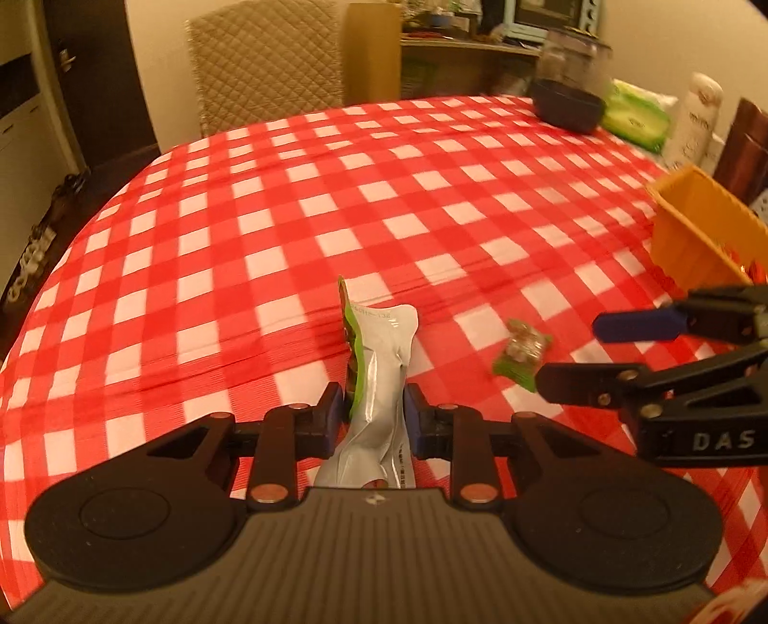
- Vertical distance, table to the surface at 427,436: 7 centimeters
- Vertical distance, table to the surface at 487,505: 10 centimeters
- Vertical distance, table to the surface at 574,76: 9 centimeters
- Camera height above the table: 17 centimeters
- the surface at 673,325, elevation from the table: 6 centimeters
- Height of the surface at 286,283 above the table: 0 centimeters
